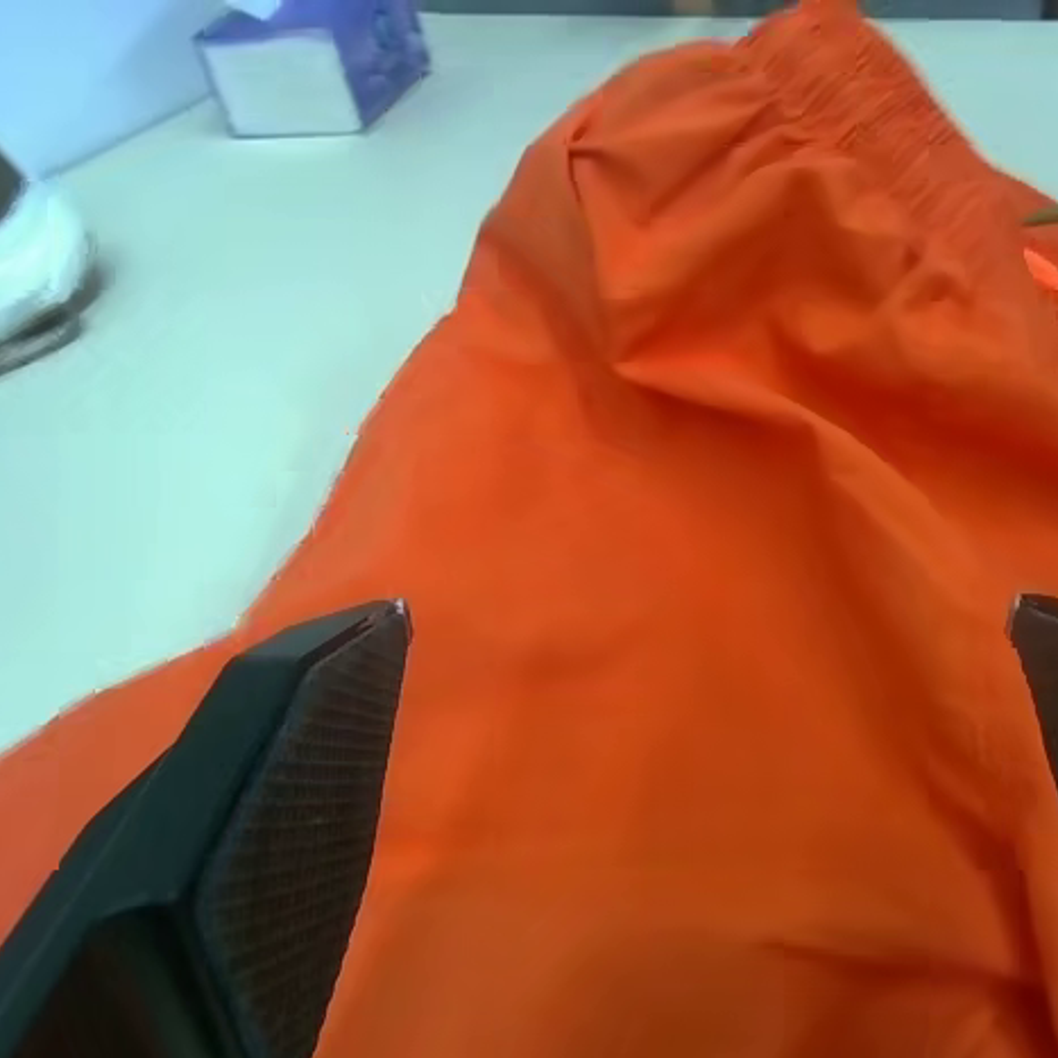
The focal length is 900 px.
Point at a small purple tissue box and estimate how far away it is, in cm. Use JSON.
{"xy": [318, 69], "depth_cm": 54.5}
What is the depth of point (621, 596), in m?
0.198
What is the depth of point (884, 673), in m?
0.178
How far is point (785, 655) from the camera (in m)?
0.188
